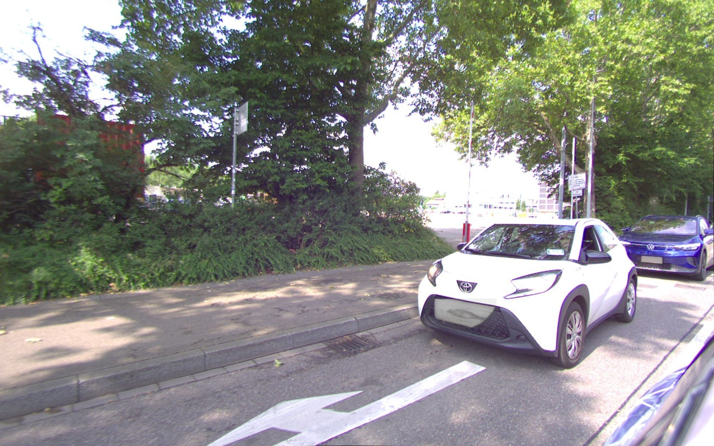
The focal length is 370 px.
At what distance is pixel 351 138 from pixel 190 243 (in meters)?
4.95

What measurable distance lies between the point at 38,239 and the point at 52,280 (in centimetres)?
101

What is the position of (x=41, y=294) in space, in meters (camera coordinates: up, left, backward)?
(-1.04, 4.39, -5.21)

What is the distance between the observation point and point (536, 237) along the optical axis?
18.2 ft

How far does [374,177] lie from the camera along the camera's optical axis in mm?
10940

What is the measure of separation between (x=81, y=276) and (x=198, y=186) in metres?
2.76

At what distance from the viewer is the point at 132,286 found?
5982 mm

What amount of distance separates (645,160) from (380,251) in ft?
78.1

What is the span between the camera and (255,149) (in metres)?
10.1

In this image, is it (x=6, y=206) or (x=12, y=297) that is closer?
(x=12, y=297)

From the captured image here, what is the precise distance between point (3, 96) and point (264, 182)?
4.91m

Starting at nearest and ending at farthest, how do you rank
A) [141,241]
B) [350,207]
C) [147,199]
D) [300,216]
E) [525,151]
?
[141,241], [147,199], [300,216], [350,207], [525,151]

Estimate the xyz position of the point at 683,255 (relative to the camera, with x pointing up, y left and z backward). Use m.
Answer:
(-0.86, -7.97, -8.90)

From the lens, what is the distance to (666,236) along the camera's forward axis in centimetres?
925

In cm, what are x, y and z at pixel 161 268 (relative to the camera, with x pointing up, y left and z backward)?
(-83, 330, -640)

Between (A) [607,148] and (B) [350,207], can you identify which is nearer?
(B) [350,207]

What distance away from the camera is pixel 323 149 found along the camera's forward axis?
30.3 feet

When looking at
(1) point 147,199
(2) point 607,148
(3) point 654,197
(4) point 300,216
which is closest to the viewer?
(1) point 147,199

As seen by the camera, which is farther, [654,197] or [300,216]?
[654,197]

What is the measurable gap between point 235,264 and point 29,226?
127 inches

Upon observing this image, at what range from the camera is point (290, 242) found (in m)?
8.50

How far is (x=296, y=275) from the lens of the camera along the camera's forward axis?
25.0 feet

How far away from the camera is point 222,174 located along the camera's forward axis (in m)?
7.29
